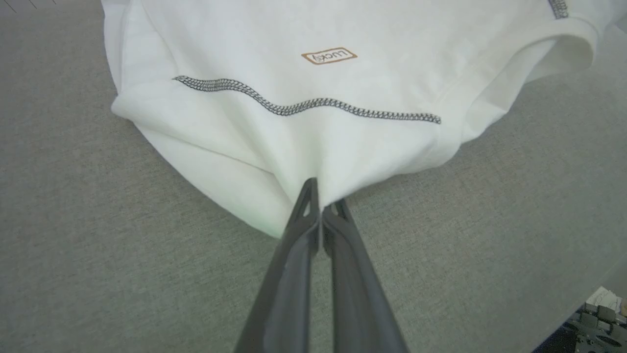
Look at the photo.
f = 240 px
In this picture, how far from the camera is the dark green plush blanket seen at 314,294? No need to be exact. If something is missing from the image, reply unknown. unknown
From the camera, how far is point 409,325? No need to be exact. 145 millimetres
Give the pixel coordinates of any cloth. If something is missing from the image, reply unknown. 294,141
